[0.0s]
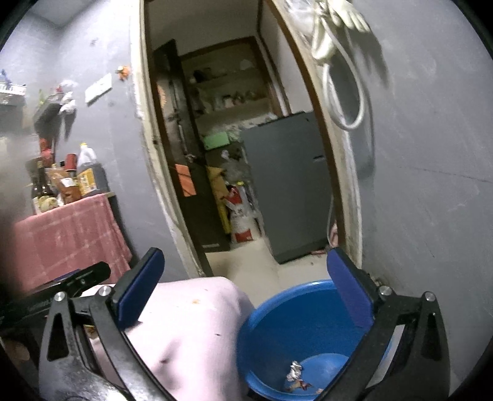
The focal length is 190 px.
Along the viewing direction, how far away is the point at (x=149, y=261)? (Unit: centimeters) 9.1 cm
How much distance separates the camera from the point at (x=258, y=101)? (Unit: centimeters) 181.1 cm
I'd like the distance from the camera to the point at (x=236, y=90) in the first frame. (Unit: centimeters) 180.0 cm
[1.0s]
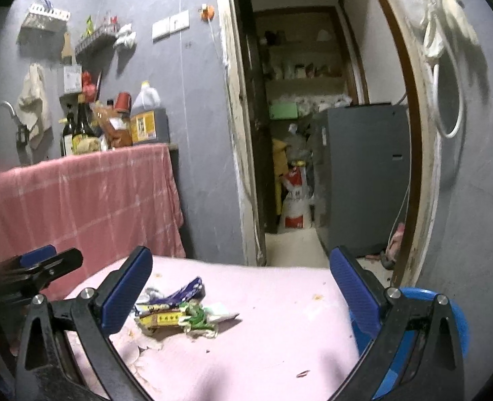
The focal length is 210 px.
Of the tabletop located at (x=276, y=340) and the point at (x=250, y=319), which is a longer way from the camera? the point at (x=250, y=319)
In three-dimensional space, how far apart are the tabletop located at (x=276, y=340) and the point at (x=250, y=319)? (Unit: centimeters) 5.1 cm
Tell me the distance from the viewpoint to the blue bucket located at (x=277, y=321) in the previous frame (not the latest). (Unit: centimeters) 33.7 cm
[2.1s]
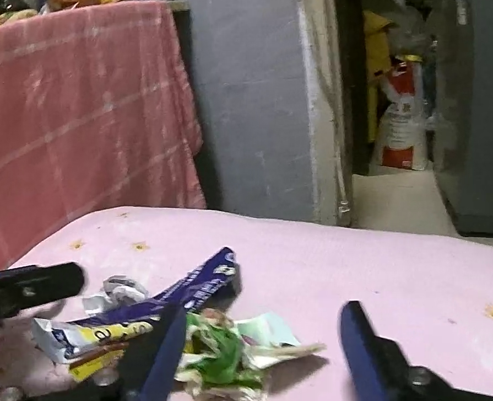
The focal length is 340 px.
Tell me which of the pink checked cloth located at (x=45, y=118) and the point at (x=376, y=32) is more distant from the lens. the point at (x=376, y=32)
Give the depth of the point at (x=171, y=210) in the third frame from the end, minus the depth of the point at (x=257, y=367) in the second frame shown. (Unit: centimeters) 54.1 cm
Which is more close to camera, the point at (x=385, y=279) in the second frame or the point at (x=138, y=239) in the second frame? the point at (x=138, y=239) in the second frame
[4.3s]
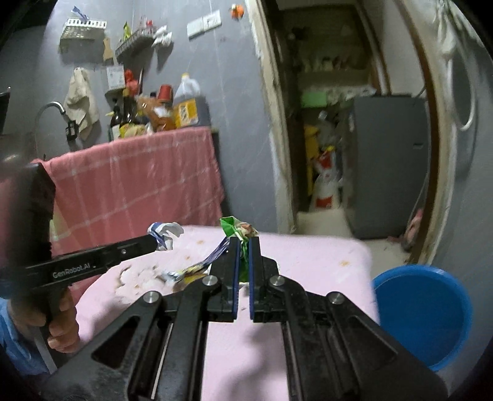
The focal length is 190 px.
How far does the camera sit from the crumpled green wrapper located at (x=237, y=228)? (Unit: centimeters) 12.8 cm
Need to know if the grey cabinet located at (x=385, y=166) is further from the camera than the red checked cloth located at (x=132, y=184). yes
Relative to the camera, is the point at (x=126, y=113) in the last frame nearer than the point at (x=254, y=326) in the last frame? no
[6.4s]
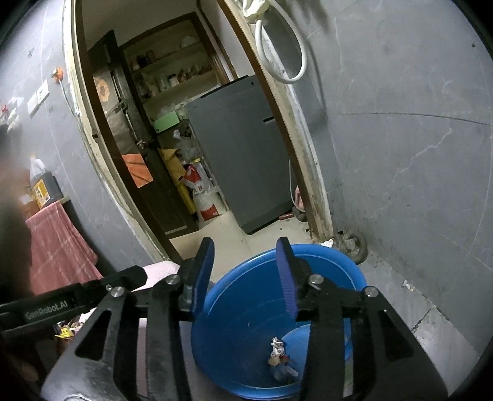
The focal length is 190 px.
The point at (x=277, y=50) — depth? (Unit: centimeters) 51.9 cm
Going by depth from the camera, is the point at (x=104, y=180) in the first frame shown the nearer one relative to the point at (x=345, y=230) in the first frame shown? yes
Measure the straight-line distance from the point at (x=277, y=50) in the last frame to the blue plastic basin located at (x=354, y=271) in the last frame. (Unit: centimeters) 69.3 cm
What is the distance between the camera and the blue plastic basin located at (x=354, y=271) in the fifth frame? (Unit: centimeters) 21.3 cm
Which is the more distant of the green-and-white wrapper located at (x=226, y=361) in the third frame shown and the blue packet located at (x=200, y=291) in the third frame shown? the blue packet
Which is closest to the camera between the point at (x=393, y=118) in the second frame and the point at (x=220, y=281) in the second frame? the point at (x=220, y=281) in the second frame
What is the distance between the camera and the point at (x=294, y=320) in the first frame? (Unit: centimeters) 35.0 cm
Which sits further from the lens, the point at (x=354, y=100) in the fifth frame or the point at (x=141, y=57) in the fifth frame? the point at (x=141, y=57) in the fifth frame
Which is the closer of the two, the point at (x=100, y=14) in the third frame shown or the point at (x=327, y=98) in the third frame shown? the point at (x=100, y=14) in the third frame shown
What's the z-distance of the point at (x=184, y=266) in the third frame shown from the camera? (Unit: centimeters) 25.7 cm
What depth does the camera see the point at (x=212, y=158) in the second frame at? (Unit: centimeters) 68.5 cm
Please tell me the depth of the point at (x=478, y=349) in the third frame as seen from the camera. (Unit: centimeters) 13.6 cm
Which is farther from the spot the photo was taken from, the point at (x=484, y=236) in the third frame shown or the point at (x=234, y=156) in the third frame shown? the point at (x=484, y=236) in the third frame shown
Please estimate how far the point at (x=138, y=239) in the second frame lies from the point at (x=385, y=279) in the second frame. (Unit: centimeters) 112.4 cm
